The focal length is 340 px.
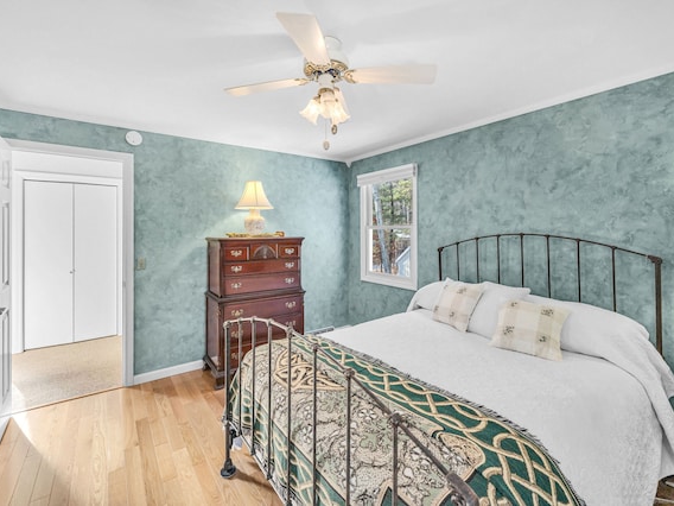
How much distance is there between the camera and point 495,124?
3044 mm

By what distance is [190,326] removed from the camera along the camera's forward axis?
3542 millimetres

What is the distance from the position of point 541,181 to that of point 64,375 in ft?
16.0

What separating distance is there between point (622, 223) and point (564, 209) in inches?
14.9

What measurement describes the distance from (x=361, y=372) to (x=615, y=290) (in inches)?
76.9

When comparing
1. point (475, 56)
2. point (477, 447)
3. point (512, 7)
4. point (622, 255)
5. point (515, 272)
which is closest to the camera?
point (477, 447)

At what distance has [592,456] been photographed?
1346mm

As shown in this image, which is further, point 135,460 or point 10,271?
point 10,271

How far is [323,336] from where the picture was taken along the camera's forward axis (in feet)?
8.35

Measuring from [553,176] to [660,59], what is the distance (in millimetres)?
875

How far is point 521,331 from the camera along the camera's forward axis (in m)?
2.19

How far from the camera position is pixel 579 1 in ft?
5.09

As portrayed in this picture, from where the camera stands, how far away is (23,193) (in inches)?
163

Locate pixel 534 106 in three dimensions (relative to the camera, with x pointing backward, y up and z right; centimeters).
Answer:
(-275, 119, 160)

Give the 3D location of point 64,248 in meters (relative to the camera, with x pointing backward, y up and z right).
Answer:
(-4.42, 0.05, -3.58)

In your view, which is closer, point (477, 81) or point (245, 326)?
point (477, 81)

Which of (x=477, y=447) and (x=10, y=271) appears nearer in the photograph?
(x=477, y=447)

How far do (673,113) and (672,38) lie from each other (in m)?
0.51

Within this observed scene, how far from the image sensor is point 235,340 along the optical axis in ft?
10.8

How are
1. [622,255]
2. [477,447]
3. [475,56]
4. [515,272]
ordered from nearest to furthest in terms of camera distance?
[477,447] → [475,56] → [622,255] → [515,272]

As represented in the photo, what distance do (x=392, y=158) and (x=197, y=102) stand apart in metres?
2.24

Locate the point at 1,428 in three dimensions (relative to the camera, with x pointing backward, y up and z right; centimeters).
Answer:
(-241, -126, -241)

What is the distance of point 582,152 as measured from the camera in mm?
2523
